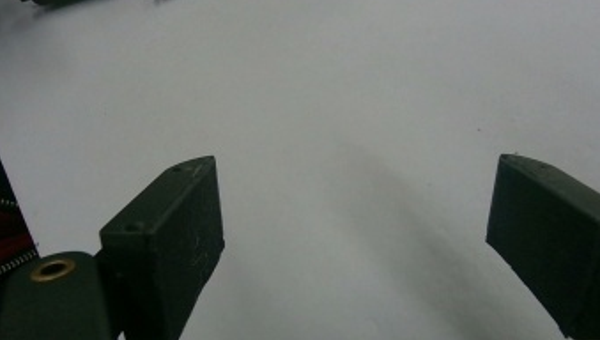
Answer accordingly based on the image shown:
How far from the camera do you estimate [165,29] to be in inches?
10.20

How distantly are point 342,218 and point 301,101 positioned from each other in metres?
0.067

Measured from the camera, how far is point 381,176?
16.0cm

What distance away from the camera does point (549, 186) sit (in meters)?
0.078

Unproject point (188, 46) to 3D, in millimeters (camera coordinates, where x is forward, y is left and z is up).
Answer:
(242, 67, 75)

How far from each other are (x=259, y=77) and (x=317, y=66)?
33 millimetres

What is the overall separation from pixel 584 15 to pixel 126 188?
233 millimetres

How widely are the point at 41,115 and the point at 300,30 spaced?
176 millimetres

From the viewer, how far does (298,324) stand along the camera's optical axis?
14.3 cm

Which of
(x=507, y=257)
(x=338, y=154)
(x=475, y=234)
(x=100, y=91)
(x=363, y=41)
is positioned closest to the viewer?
(x=507, y=257)

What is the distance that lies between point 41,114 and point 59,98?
0.58 inches

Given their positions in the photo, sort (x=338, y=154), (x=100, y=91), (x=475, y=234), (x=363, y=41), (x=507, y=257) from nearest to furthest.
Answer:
1. (x=507, y=257)
2. (x=475, y=234)
3. (x=338, y=154)
4. (x=363, y=41)
5. (x=100, y=91)

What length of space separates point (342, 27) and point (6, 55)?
26.5 cm

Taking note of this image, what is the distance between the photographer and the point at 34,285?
0.066 m

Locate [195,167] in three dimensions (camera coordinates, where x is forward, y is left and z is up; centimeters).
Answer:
(9.9, 2.6, 0.1)

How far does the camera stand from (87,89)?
0.843ft

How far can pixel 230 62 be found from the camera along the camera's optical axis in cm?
22.3

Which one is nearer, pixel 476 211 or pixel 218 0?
pixel 476 211

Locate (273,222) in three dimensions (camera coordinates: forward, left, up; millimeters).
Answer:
(167, 11, -23)

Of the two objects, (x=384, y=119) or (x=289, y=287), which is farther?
(x=384, y=119)

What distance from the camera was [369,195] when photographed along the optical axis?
15.8 centimetres

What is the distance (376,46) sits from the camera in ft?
0.636

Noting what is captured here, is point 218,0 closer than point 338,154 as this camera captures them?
No
